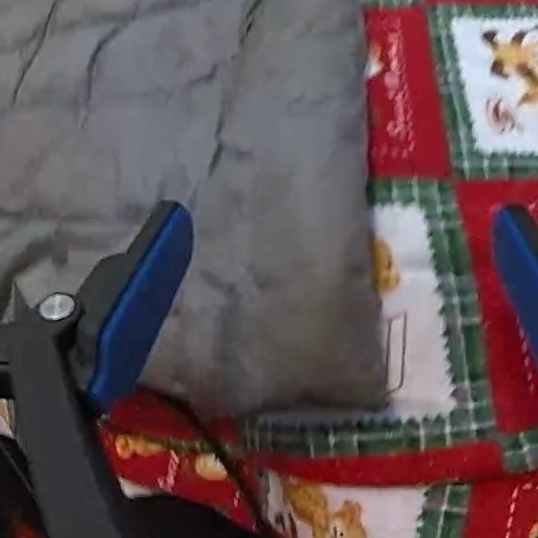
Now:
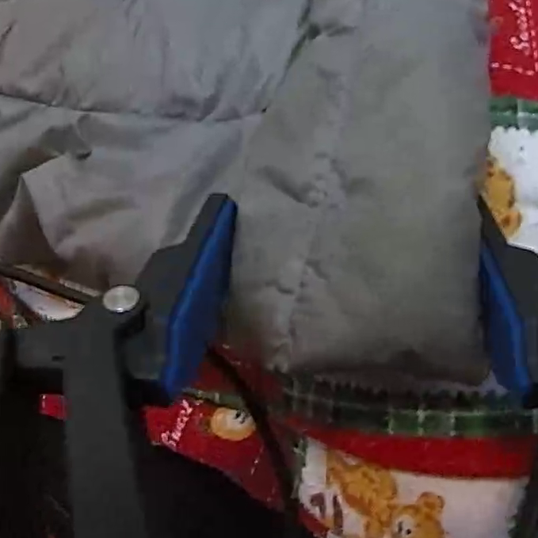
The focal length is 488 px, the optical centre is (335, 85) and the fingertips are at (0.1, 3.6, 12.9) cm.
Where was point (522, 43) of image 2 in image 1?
[398, 127]
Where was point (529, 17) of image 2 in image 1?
[406, 100]
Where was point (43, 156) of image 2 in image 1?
[29, 262]
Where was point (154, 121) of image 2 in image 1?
[114, 227]
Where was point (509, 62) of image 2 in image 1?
[386, 146]
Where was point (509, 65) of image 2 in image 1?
[386, 149]
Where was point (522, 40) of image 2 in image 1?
[398, 124]
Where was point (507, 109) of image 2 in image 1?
[383, 190]
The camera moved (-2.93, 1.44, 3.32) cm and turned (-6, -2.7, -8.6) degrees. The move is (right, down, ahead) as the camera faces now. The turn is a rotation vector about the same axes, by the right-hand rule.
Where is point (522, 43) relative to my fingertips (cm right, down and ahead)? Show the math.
Same point in image 1: (398, 127)
Lens distortion: too large to triangulate
Depth by eye: about 15.3 cm
Right of the camera: about 6.2 cm
Down from the camera: about -1.4 cm
From the fingertips = (right, down, depth) - fingertips = (6.2, -1.4, 15.3) - (0.1, 3.6, 12.9) = (6.1, -5.0, 2.4) cm
Between the fingers? no
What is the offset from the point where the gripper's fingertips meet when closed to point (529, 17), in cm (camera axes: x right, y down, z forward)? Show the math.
Same point in image 1: (406, 100)
Lens distortion: too large to triangulate
Depth by eye: about 15.9 cm
Right of the camera: about 6.7 cm
Down from the camera: about -2.4 cm
From the fingertips = (right, down, depth) - fingertips = (6.7, -2.4, 15.9) - (0.1, 3.6, 12.9) = (6.6, -6.0, 3.0) cm
Between the fingers? no
